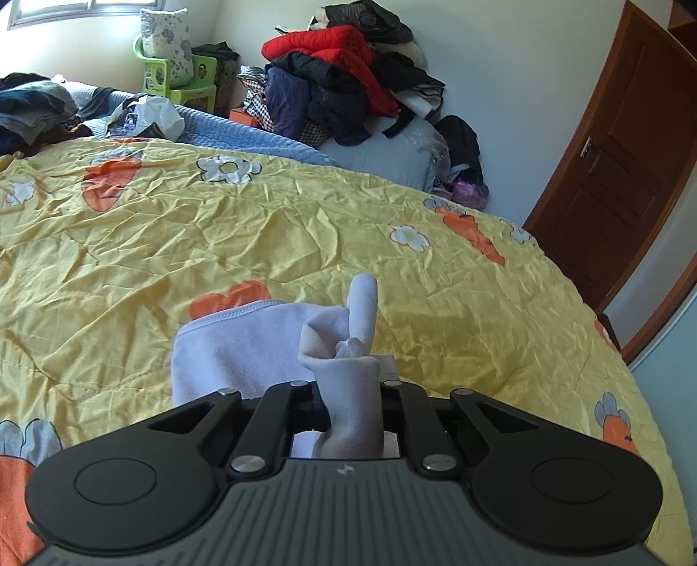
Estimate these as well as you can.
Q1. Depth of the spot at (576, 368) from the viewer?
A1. The spot at (576, 368) sits 1.1 feet from the camera.

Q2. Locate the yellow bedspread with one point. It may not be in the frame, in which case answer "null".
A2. (218, 218)

